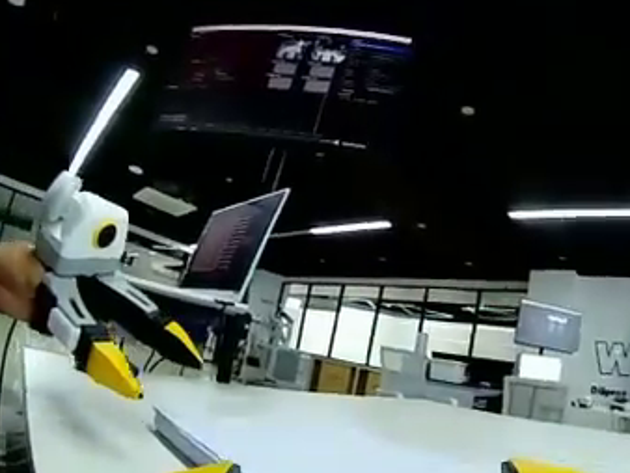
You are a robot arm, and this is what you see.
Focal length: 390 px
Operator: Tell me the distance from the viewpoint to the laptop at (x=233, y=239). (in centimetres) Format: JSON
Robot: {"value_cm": 82.8}
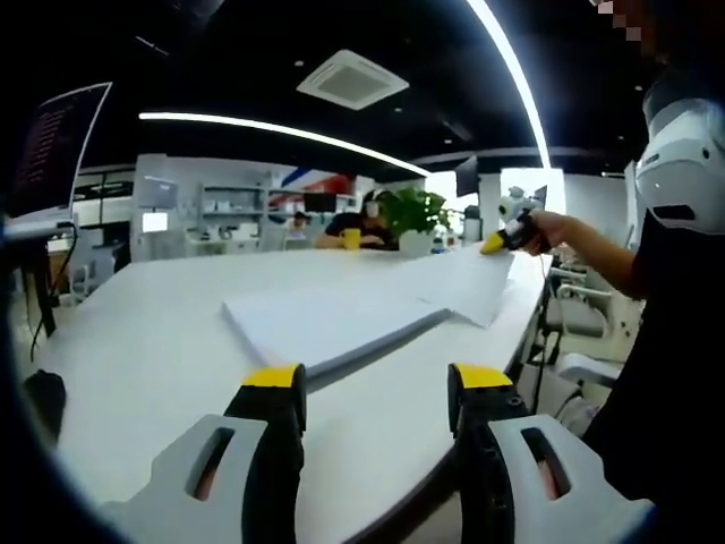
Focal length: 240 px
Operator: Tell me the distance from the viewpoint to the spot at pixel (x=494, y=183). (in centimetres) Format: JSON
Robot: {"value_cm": 509.8}
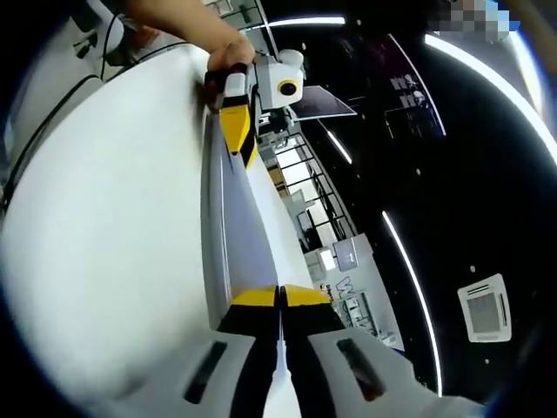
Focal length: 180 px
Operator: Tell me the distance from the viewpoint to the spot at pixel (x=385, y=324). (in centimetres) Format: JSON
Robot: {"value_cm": 371.8}
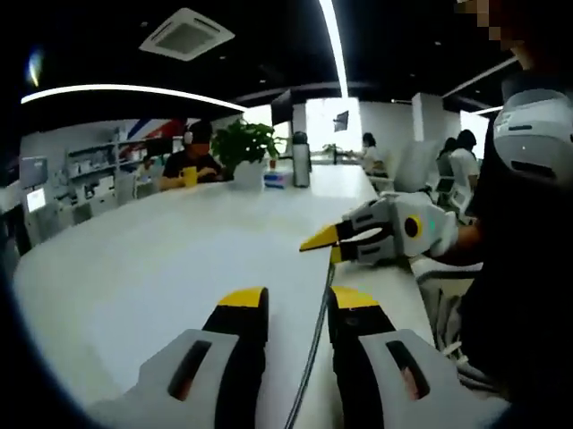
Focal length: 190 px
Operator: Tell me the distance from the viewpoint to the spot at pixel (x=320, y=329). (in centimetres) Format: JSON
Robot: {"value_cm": 14.8}
